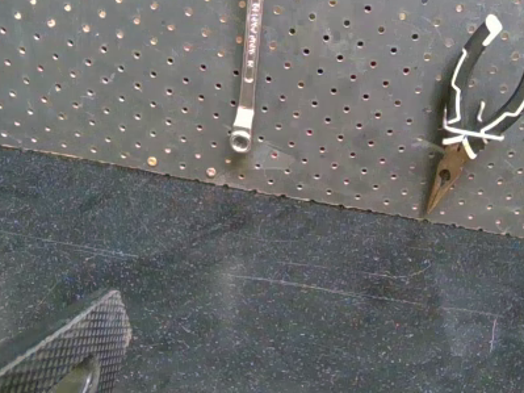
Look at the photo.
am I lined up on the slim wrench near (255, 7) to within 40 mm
no
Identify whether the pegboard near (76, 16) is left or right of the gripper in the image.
Left, no doubt.
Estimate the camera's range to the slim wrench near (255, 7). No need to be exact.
Maybe 289 mm.
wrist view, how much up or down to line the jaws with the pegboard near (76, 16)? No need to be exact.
Approximately 27 mm up.
